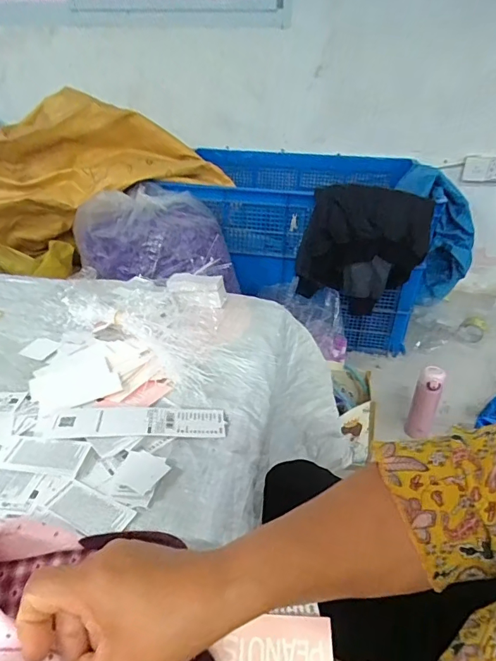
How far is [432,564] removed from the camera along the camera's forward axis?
279 mm

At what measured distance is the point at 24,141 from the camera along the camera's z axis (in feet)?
4.169

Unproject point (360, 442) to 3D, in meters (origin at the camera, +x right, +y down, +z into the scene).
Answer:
(0.267, 0.266, 1.026)

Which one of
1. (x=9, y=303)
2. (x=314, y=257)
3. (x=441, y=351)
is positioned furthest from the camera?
(x=441, y=351)

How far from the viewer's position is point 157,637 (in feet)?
0.789

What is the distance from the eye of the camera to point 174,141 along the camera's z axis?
1264mm

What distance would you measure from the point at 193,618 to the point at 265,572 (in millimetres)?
48

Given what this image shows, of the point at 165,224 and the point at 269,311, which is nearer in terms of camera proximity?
the point at 269,311

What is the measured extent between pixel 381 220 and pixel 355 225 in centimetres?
6.9

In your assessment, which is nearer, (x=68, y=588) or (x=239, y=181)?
(x=68, y=588)

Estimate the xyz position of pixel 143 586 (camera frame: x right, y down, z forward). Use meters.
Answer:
(-0.061, 0.151, 0.254)

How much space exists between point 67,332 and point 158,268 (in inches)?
21.42

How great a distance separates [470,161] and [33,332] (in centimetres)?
166.8

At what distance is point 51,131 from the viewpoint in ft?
4.118

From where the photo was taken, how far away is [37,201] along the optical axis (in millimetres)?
1269

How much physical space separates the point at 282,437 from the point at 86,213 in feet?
2.558

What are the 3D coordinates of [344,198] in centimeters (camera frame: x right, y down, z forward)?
(25.9, -35.4, 115.8)

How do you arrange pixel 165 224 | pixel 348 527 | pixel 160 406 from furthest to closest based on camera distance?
pixel 165 224 → pixel 160 406 → pixel 348 527

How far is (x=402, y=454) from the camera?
0.308 m

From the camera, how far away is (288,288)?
1.378 metres

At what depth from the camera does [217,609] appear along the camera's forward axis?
24.9 cm

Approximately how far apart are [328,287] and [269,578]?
1141 millimetres
